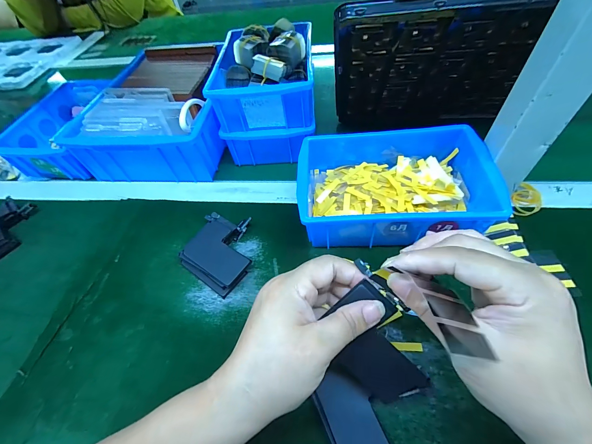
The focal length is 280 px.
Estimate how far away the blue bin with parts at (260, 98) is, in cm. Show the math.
Opposite edges: (240, 29), (240, 132)
Actual size ≈ 14.5 cm
Size in pixels = 132 - 29 = 103 px
Distance from the camera = focal length × actual size / size in pixels = 280 × 14.5 / 103 = 39.4 cm
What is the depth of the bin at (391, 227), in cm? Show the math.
Opposite edges: (296, 194), (504, 179)
Actual size ≈ 24.3 cm
Size in pixels = √((504 - 296)² + (194 - 179)²) = 209 px
Distance from the camera = focal length × actual size / size in pixels = 280 × 24.3 / 209 = 32.6 cm
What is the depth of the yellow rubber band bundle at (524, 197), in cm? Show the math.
Opposite edges: (525, 182), (525, 216)
Actual size ≈ 4.0 cm
Size in pixels = 216 - 182 = 34 px
Distance from the camera = focal length × actual size / size in pixels = 280 × 4.0 / 34 = 32.9 cm
